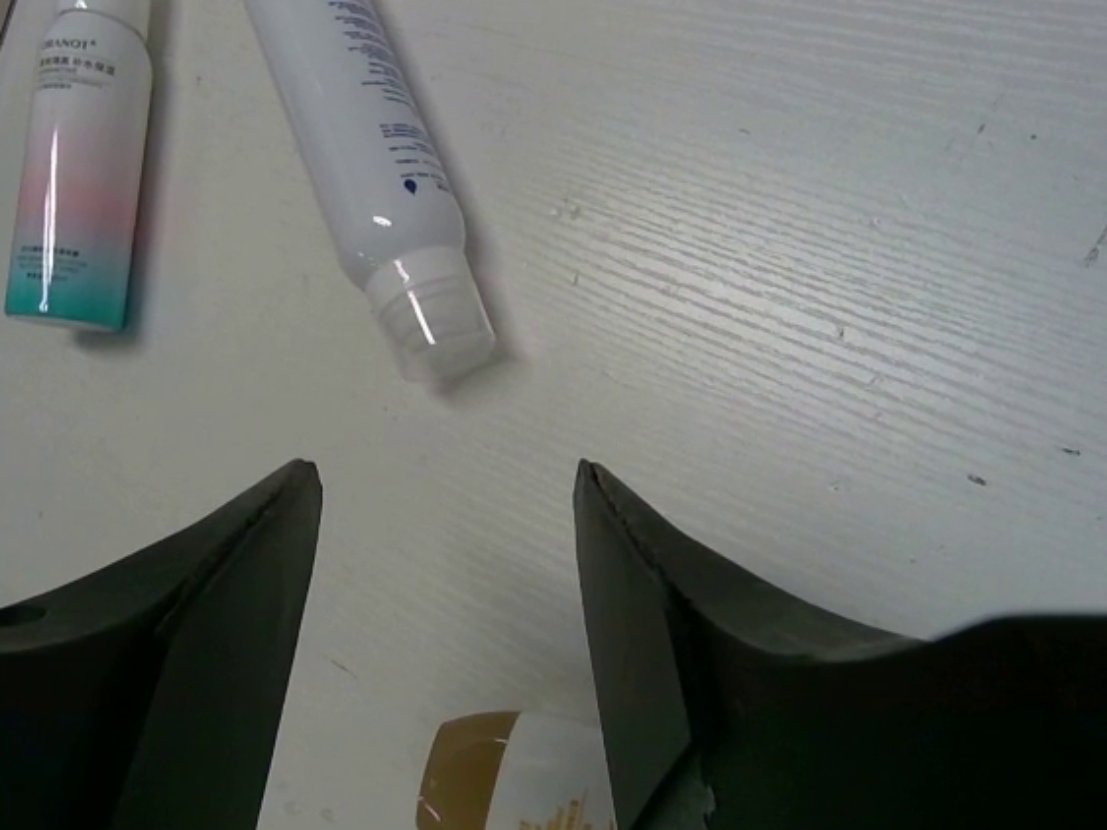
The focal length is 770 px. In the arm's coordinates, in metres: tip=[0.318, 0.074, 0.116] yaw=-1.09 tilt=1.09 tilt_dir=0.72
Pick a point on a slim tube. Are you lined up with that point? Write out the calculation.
Slim tube: pixel (370, 130)
Where the gripper would land, going straight down: (593, 492)
Error right in the image ≈ -0.058 m
Error up in the image ≈ 0.113 m
Image right, in the arm's axes = (cos(yaw), sin(yaw)) = (cos(-1.09), sin(-1.09)) = (0.462, -0.887)
Image up, in the arm's axes = (-sin(yaw), cos(yaw)) = (0.887, 0.462)
Move = error right × image right + error up × image up = -0.058 × (0.462, -0.887) + 0.113 × (0.887, 0.462) = (0.073, 0.104) m
Goal = tip + move = (0.318, 0.074) + (0.073, 0.104) = (0.391, 0.178) m
Length of the move = √(0.073² + 0.104²) = 0.127 m
Lined up (within 0.02 m)? 0.127 ≥ 0.02, so no
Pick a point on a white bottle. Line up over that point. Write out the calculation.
White bottle: pixel (508, 795)
Where the gripper would land, going straight down: (593, 492)
Error right in the image ≈ -0.021 m
Error up in the image ≈ -0.087 m
Image right, in the arm's axes = (cos(yaw), sin(yaw)) = (cos(-1.09), sin(-1.09)) = (0.462, -0.887)
Image up, in the arm's axes = (-sin(yaw), cos(yaw)) = (0.887, 0.462)
Move = error right × image right + error up × image up = -0.021 × (0.462, -0.887) + (-0.087) × (0.887, 0.462) = (-0.087, -0.022) m
Goal = tip + move = (0.318, 0.074) + (-0.087, -0.022) = (0.231, 0.052) m
Length of the move = √((-0.087)² + (-0.022)²) = 0.090 m
Lined up before the move (within 0.02 m)? 0.090 ≥ 0.02, so no
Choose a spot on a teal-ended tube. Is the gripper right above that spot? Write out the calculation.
Teal-ended tube: pixel (81, 138)
Where the gripper would land, going straight down: (593, 492)
Error right in the image ≈ -0.197 m
Error up in the image ≈ 0.140 m
Image right, in the arm's axes = (cos(yaw), sin(yaw)) = (cos(-1.09), sin(-1.09)) = (0.462, -0.887)
Image up, in the arm's axes = (-sin(yaw), cos(yaw)) = (0.887, 0.462)
Move = error right × image right + error up × image up = -0.197 × (0.462, -0.887) + 0.140 × (0.887, 0.462) = (0.033, 0.239) m
Goal = tip + move = (0.318, 0.074) + (0.033, 0.239) = (0.351, 0.313) m
Length of the move = √(0.033² + 0.239²) = 0.241 m
Lined up (within 0.02 m)? 0.241 ≥ 0.02, so no
